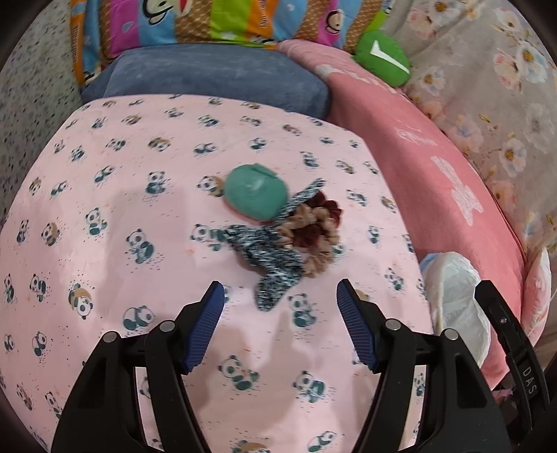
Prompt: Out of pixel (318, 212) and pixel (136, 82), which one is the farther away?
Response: pixel (136, 82)

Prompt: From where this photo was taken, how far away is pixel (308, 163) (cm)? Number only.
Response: 32.5

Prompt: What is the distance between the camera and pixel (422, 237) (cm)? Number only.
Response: 45.1

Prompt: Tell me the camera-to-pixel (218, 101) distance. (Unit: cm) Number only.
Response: 35.2

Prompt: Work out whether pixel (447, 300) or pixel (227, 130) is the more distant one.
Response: pixel (447, 300)

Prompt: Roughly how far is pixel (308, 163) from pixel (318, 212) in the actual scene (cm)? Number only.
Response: 14.0

